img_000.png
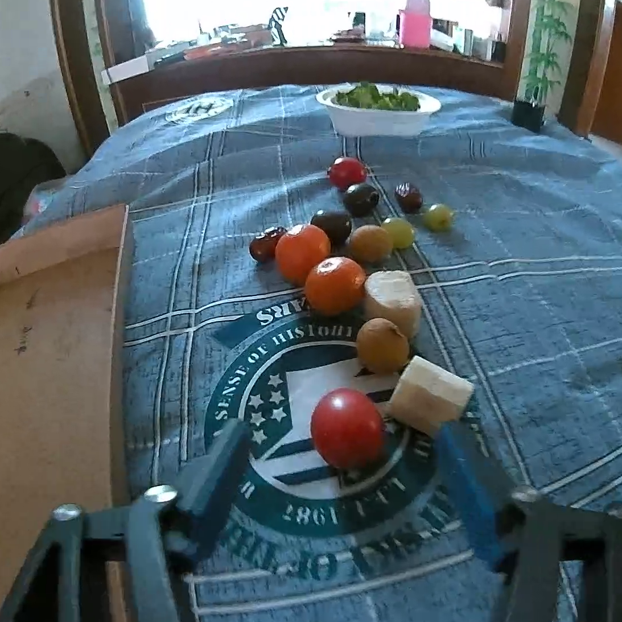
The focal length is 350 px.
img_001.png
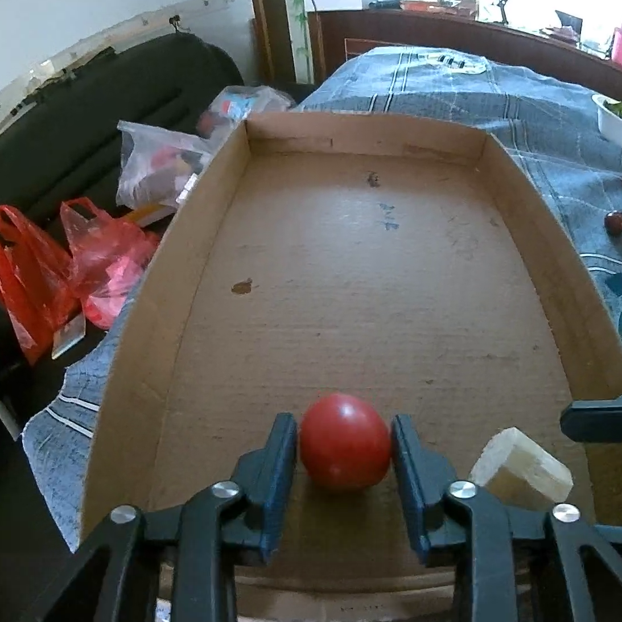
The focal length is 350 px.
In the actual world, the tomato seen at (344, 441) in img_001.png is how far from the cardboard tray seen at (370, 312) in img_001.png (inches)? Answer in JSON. {"answer_in": 3.2}
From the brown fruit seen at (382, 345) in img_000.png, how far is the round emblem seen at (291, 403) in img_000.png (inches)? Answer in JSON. {"answer_in": 2.1}
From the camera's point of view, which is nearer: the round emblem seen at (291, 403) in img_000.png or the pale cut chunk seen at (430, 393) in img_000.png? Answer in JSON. {"answer": "pale cut chunk"}
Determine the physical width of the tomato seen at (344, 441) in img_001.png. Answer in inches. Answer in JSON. {"answer_in": 1.1}
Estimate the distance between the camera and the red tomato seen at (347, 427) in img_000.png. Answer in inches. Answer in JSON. {"answer_in": 5.2}
